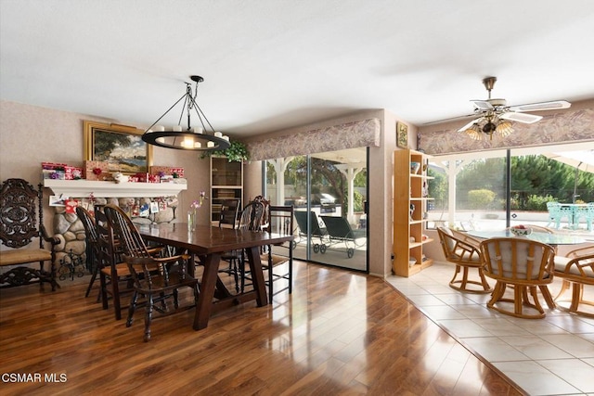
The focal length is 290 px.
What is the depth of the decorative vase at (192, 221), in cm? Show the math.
Edges: (191, 211), (192, 231)
Actual size ≈ 25.5 cm
Size in pixels = sqrt((192 - 191)^2 + (231 - 211)^2) = 20 px
Depth = focal length * actual size / size in pixels = 290 * 25.5 / 20 = 369.8 cm
